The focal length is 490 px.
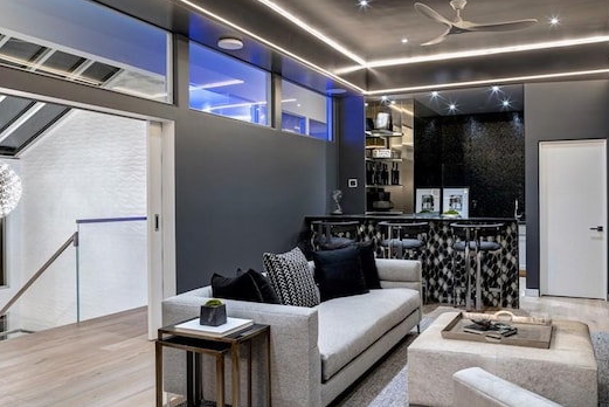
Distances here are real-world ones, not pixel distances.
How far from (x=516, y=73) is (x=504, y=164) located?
249 centimetres

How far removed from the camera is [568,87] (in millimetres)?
6200

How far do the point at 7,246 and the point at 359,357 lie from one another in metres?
6.31

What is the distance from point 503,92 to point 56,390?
659 cm

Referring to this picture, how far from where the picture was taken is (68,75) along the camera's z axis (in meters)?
3.88

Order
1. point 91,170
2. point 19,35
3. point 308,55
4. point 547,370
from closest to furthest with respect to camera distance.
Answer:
point 547,370, point 19,35, point 308,55, point 91,170

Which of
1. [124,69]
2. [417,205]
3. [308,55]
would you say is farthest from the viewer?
[417,205]

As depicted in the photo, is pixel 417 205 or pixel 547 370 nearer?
pixel 547 370

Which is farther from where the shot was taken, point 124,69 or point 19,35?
point 124,69

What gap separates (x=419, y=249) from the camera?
616 cm

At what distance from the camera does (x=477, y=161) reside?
8660 mm

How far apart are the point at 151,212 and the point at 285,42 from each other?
2.33 m

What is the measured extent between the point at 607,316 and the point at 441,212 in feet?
12.1

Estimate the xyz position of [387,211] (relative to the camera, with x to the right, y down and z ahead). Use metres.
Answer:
(1.38, 0.13, 8.04)

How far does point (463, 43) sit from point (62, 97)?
4.60m

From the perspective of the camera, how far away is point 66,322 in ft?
19.4

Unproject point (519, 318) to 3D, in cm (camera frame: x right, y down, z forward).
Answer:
(154, 83, 342)

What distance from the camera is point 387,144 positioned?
26.2 ft

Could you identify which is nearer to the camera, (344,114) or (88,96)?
(88,96)

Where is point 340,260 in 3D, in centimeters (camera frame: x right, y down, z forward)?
(32, 50, 426)

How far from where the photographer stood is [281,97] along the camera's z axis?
21.2 ft

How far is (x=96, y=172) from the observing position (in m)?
7.06

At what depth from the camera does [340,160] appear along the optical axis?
25.6 feet
